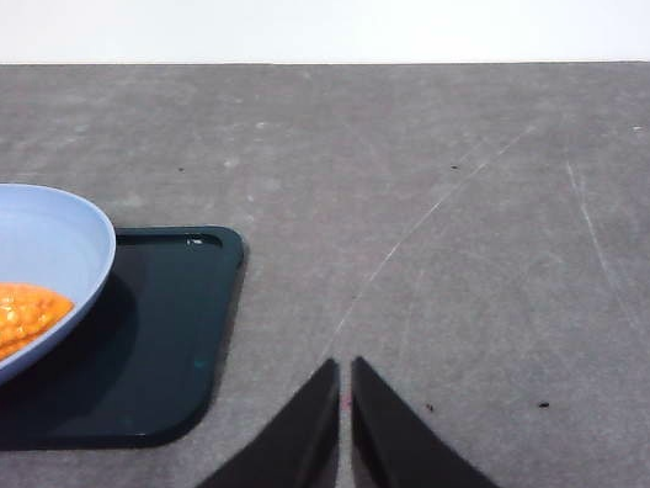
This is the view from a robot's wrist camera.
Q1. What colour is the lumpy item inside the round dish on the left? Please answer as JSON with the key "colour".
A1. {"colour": "orange"}

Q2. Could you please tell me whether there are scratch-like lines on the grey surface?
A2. Yes, there are pale scratch-like lines on the grey surface.

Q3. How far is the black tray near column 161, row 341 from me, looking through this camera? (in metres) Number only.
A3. 0.298

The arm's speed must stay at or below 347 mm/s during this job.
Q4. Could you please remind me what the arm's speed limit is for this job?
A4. The arm's speed limit for this job is 347 mm/s.

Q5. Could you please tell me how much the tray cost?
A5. Sorry, I can't tell from a photo.

